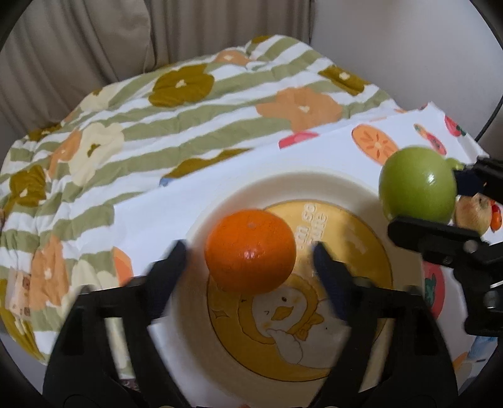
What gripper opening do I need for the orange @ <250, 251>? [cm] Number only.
5.6
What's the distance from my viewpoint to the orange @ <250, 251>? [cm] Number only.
10.6
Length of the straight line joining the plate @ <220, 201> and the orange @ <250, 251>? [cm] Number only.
5.3
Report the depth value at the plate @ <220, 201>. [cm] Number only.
14.5
